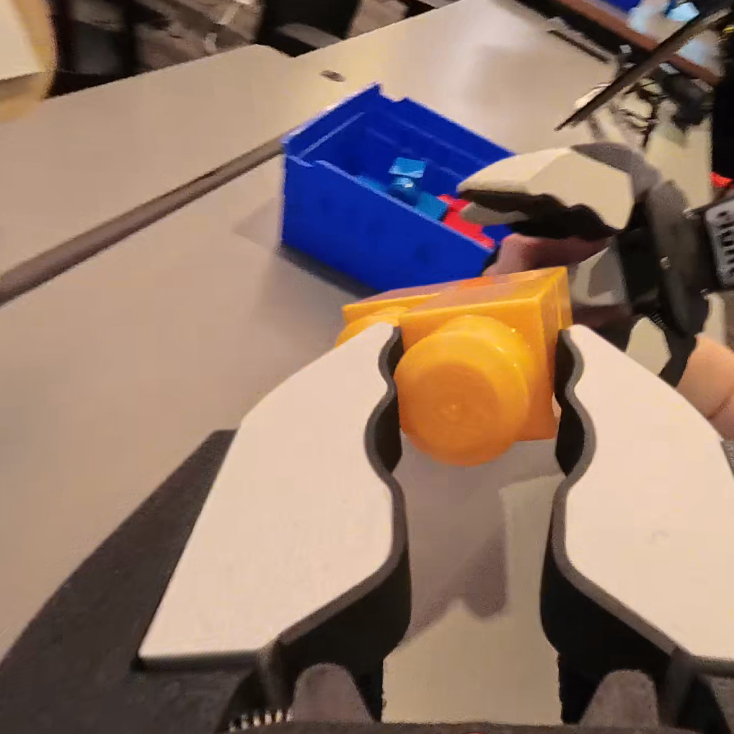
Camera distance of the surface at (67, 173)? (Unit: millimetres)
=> The depth is 565 mm.
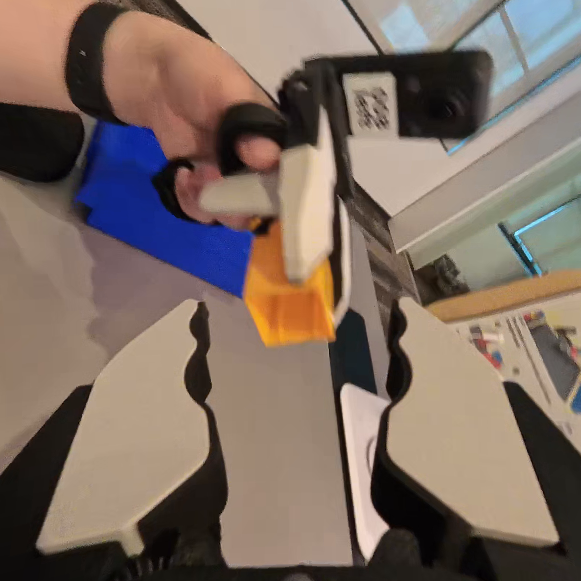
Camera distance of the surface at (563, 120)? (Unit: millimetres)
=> The depth is 2992 mm.
